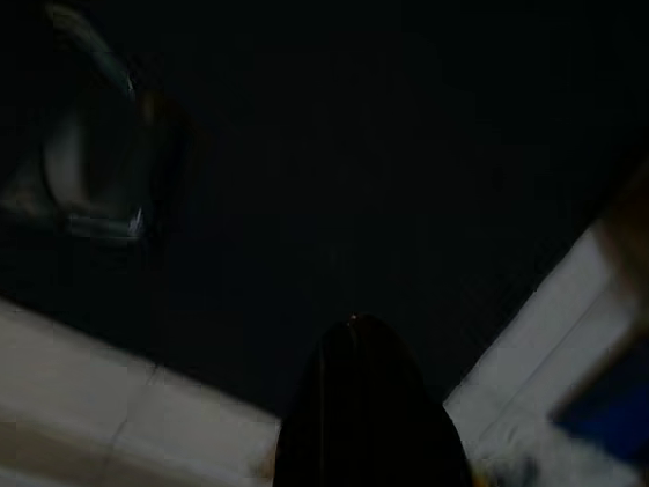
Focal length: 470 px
With the surface at x=128, y=413 as zero, what's the depth of the surface at x=553, y=437?
Options: 0.345 m | 0.662 m | 0.179 m | 0.093 m
Answer:
0.179 m
For the surface at x=322, y=352 and the surface at x=142, y=374, whose distance to the camera is larger?
Options: the surface at x=142, y=374 | the surface at x=322, y=352
Answer:
the surface at x=142, y=374
what is distance of the surface at x=585, y=391 to the camera
Options: 0.796 m | 1.141 m
Answer:
0.796 m
What's the distance from my viewpoint to the surface at x=607, y=363?
Options: 0.787 m | 0.345 m | 0.229 m | 0.521 m
Answer:
0.787 m
the camera and the surface at x=558, y=419 more than 2 m apart?
Options: No | Yes
Answer:
No
